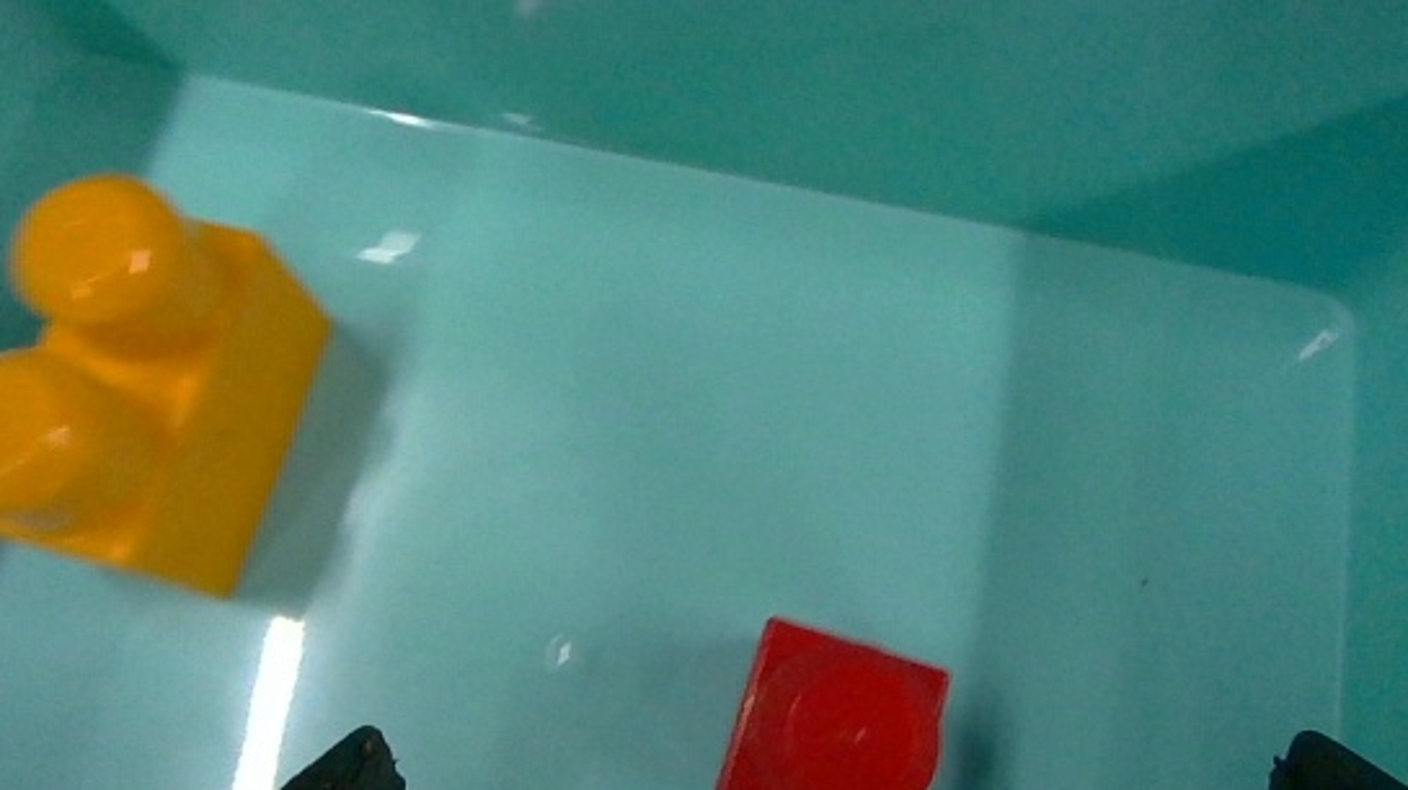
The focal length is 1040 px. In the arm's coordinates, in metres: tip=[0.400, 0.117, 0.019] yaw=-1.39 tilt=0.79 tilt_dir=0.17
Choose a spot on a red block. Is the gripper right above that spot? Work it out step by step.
Red block: at (835, 742)
Where the gripper would land: (795, 748)
Gap right in the image ≈ 0.005 m
Gap up in the image ≈ 0.001 m
Image right, in the arm's axes = (cos(yaw), sin(yaw)) = (cos(-1.39), sin(-1.39)) = (0.180, -0.984)
Image up, in the arm's axes = (-sin(yaw), cos(yaw)) = (0.984, 0.180)
Move = gap right × image right + gap up × image up = 0.005 × (0.180, -0.984) + 0.001 × (0.984, 0.180) = (0.002, -0.005) m
Goal = tip + move = (0.400, 0.117) + (0.002, -0.005) = (0.402, 0.112) m
Distance to move = √(0.002² + (-0.005)²) = 0.005 m
Lined up (within 0.02 m)? 0.005 < 0.02, so yes
